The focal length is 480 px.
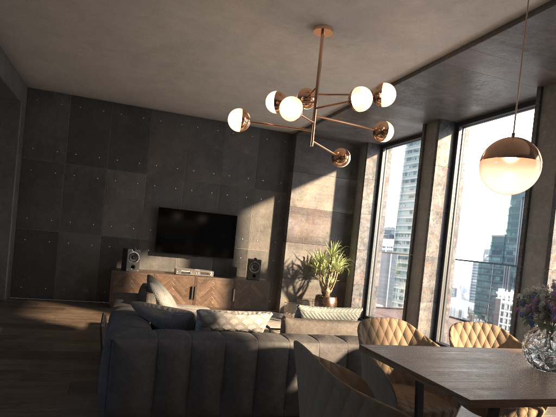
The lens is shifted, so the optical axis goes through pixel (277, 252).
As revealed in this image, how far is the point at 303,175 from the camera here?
809cm

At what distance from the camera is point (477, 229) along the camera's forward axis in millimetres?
5859

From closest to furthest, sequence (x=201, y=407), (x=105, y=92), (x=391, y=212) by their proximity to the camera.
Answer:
(x=201, y=407) → (x=105, y=92) → (x=391, y=212)

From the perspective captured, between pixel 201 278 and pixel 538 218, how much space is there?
4615 mm

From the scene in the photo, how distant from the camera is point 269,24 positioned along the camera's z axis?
411 centimetres

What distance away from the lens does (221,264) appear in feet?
26.0

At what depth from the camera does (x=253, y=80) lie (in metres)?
5.62

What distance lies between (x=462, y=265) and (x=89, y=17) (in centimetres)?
494

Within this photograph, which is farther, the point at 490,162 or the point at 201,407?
the point at 201,407

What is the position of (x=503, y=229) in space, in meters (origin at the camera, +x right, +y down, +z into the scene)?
(2.57, -0.26, 5.47)

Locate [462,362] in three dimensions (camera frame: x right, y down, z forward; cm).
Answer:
(82, 49, 212)

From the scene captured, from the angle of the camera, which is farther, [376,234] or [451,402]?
[376,234]

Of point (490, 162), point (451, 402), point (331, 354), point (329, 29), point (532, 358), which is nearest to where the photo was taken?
point (490, 162)

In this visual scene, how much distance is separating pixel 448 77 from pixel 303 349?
156 inches

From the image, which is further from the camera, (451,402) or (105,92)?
(105,92)

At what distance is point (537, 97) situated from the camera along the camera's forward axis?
480 centimetres

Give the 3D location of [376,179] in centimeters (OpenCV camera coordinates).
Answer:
(168, -123, 816)

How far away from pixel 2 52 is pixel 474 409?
5.93 metres

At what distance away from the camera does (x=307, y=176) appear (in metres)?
8.12

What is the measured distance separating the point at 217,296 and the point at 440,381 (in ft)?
19.2

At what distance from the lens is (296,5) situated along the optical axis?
3.73m

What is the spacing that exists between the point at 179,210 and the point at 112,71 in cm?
240

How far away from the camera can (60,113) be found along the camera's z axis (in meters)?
7.06
